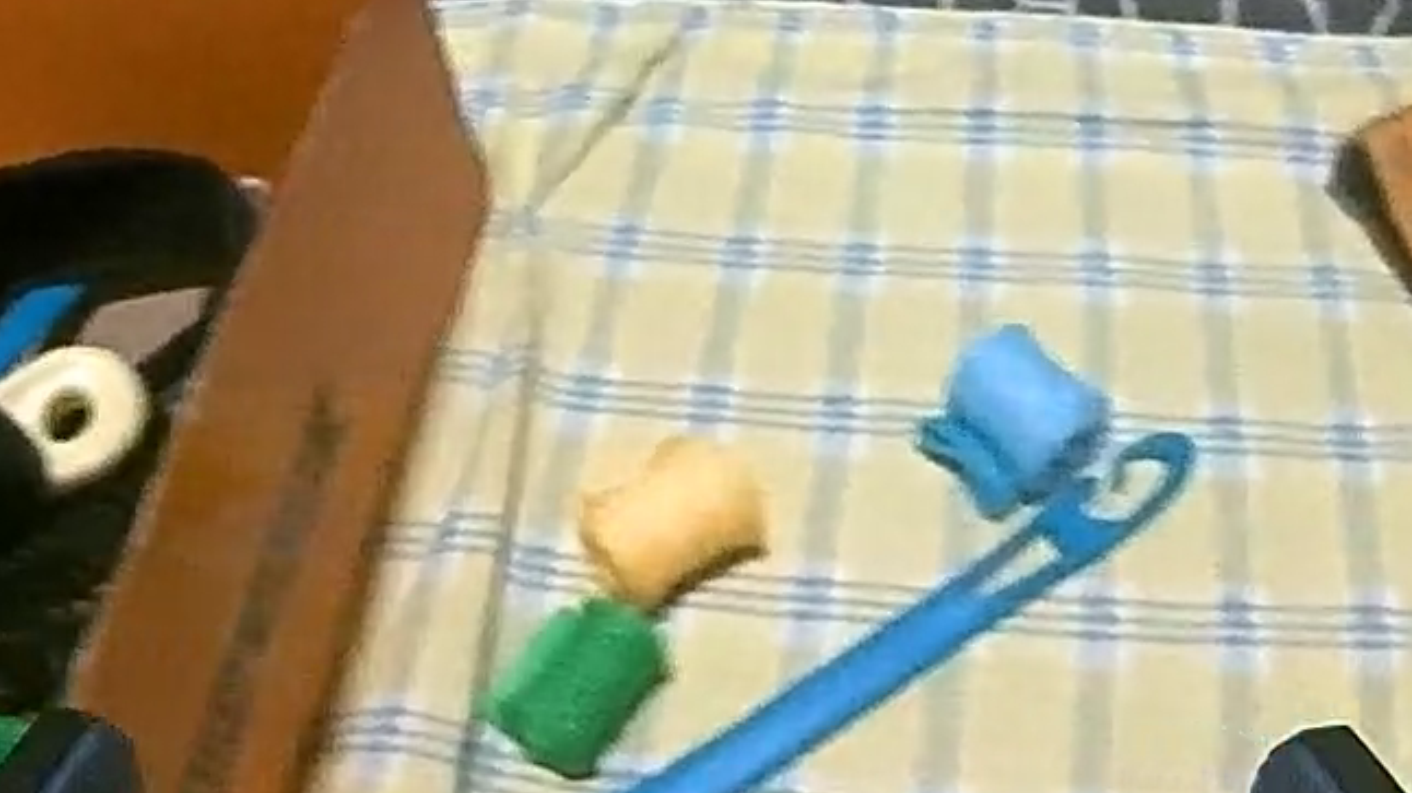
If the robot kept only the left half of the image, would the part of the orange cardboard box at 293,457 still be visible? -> Yes
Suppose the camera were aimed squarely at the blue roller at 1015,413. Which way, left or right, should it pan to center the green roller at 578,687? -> Left
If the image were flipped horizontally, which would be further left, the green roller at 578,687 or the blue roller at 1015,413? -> The blue roller
